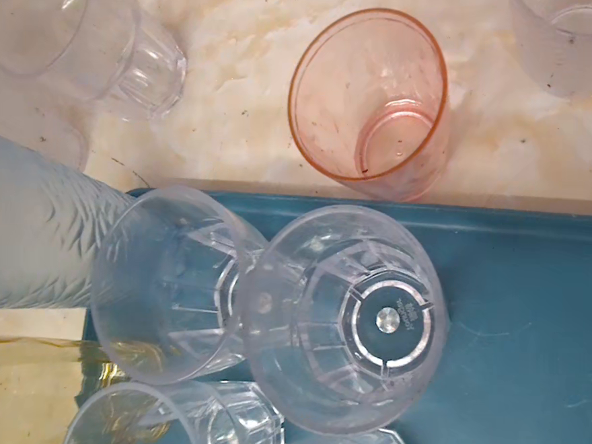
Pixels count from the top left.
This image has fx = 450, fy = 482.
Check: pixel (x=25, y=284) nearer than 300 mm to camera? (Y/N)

Y

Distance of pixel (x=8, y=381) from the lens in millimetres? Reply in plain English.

I'd say 225 mm.

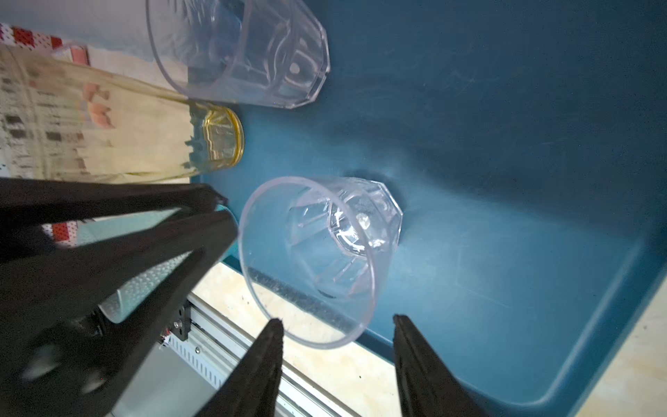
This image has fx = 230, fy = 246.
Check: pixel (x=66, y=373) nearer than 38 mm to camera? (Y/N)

N

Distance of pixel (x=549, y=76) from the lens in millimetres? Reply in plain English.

I'd say 132 mm.

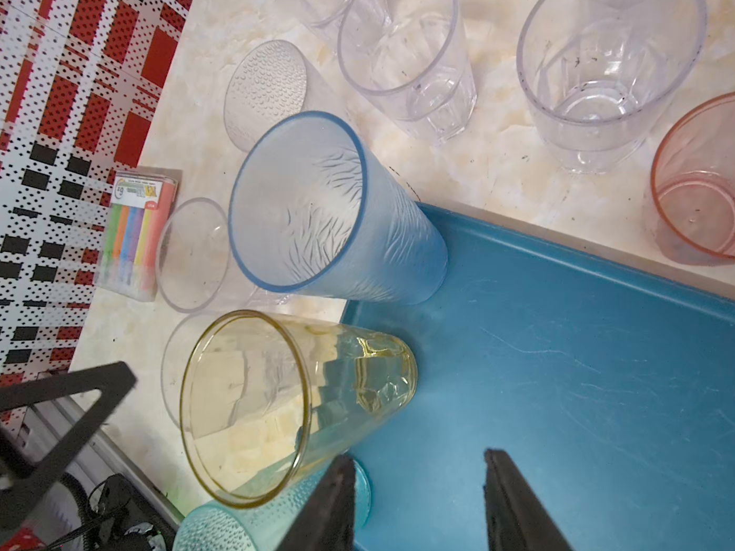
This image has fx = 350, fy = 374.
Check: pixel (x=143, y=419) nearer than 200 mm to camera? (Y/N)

N

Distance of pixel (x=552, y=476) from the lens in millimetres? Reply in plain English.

I'd say 221 mm.

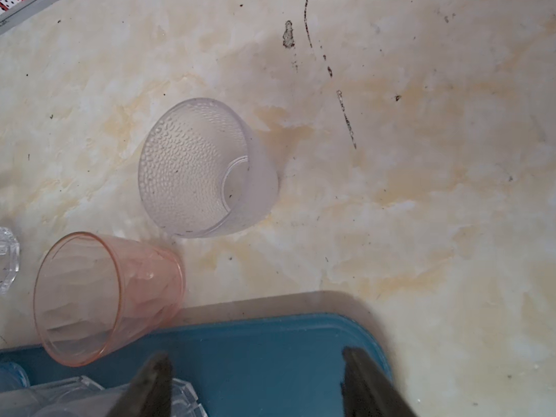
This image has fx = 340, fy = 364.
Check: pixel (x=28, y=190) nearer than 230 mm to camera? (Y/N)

N

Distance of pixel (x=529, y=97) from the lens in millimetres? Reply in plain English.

I'd say 212 mm.

